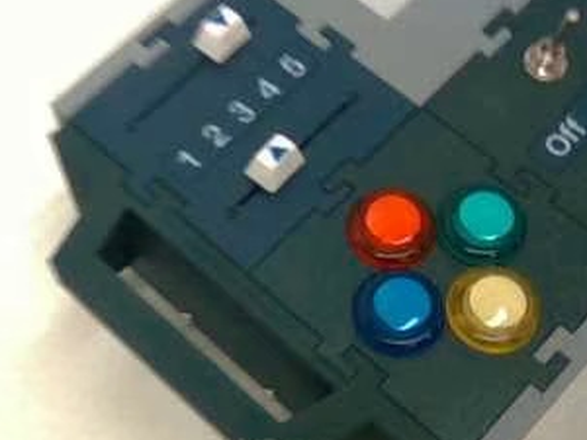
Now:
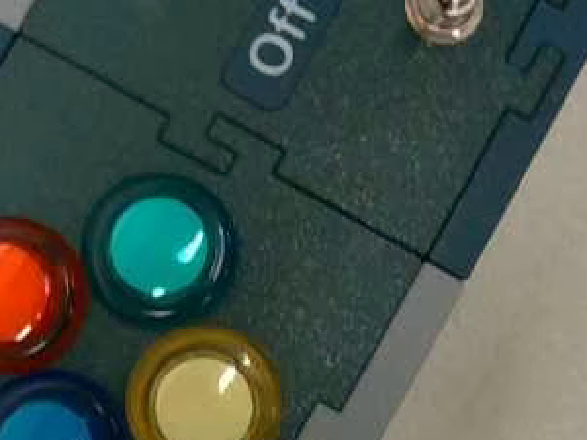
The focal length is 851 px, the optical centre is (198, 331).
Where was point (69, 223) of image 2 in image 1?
[432, 200]
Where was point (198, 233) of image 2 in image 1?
[509, 214]
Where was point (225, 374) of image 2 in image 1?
[512, 292]
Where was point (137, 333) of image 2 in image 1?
[461, 262]
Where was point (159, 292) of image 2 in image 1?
[481, 238]
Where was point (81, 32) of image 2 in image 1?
[455, 113]
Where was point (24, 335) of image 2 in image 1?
[401, 244]
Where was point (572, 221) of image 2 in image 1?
out of view
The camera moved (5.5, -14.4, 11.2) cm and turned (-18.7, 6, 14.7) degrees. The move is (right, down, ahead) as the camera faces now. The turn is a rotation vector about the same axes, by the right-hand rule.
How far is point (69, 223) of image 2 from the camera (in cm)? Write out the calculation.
In image 1: (432, 200)
Lens distortion: small
With the camera's turn undone = (432, 200) rotated by (18.7, -6, -14.7) degrees = (279, -154)
Disparity in y = -154 - 223 = -377 px
Pixels from centre = -154 - 331 = -485 px
Depth = (focal length * move down - pixels from centre * move ahead) / disparity = (851 * (-14.4) - (-485) * 11.2) / (-377) = (-12254.4 - (-5432)) / (-377) = -6822.4 / (-377) = 18.1 cm
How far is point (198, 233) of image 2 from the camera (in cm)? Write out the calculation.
In image 1: (509, 214)
Lens distortion: small
With the camera's turn undone = (509, 214) rotated by (18.7, -6, -14.7) degrees = (362, -156)
Disparity in y = -156 - 233 = -389 px
Pixels from centre = -156 - 331 = -487 px
Depth = (focal length * move down - pixels from centre * move ahead) / disparity = (851 * (-14.4) - (-487) * 11.2) / (-389) = (-12254.4 - (-5454.4)) / (-389) = -6800 / (-389) = 17.5 cm
